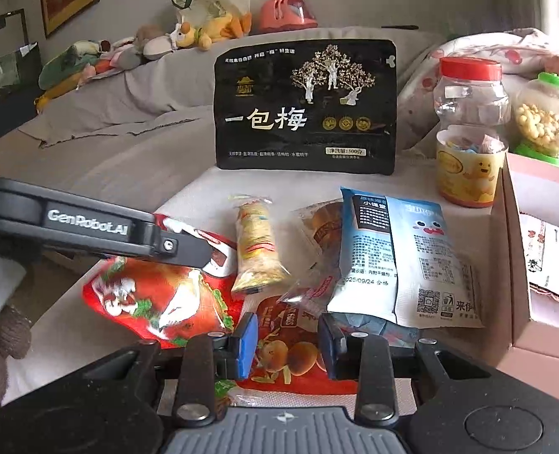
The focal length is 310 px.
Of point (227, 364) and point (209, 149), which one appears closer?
point (227, 364)

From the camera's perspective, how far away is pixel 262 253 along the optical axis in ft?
0.735

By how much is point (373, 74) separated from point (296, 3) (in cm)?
84.5

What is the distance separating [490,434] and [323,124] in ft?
1.141

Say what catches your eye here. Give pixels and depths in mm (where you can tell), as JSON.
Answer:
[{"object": "grey sofa", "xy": [114, 102], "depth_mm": 1250}, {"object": "large black pouch", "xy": [306, 106], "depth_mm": 354}, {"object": "blue-and-white packet", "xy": [399, 257], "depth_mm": 179}, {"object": "open pink box", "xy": [515, 257], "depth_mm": 127}, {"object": "green-capped jar", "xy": [545, 118]}, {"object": "red-lidded jar", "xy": [471, 97], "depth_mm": 234}]

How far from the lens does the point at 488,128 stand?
0.777 feet

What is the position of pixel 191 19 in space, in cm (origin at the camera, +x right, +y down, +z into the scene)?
(-35.7, -83.9, 101.3)

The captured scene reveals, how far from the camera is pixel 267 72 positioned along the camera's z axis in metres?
0.357

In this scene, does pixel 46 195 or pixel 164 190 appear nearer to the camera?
pixel 46 195

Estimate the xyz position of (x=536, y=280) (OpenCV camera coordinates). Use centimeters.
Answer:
(17.5, 3.3, 15.5)

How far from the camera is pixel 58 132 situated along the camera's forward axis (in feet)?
4.885

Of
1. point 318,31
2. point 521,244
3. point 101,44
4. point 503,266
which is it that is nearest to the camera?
point 521,244

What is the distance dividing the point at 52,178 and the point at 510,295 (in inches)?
47.05

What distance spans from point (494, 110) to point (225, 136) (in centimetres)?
32.4

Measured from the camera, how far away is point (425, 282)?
0.161 metres

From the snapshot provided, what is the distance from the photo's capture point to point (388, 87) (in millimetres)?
316

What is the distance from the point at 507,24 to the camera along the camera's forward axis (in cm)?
59.7

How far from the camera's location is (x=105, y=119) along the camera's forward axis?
1.313 meters
